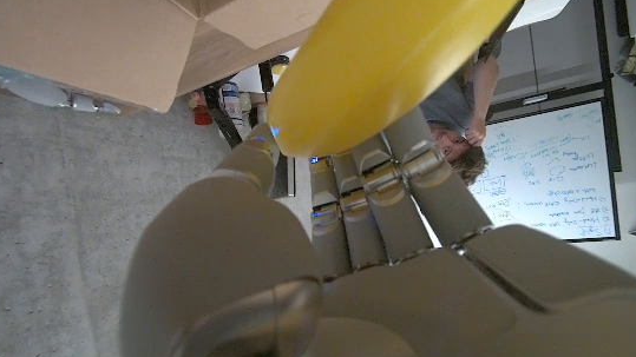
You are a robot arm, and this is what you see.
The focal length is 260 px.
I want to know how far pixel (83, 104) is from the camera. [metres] 0.389 m.
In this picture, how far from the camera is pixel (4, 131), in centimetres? 62.4 cm.
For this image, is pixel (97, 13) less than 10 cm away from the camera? Nope.
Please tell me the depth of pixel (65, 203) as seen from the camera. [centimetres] 70.4 cm.
